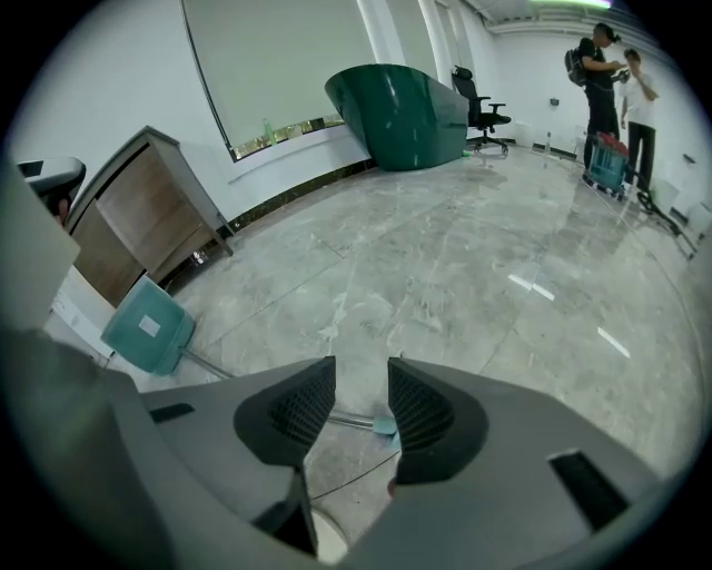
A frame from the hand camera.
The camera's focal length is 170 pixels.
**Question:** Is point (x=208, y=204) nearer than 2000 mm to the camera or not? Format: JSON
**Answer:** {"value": true}

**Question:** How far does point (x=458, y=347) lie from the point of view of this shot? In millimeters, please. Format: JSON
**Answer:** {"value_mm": 237}

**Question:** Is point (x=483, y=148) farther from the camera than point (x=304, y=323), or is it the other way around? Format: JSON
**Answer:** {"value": "point (x=483, y=148)"}

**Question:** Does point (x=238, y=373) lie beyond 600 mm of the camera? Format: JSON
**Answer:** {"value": false}

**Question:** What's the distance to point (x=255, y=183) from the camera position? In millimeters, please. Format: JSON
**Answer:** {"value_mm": 997}

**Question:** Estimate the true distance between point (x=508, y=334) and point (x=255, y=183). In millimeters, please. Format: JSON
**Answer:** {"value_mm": 1490}

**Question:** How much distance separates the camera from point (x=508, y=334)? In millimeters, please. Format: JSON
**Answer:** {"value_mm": 221}

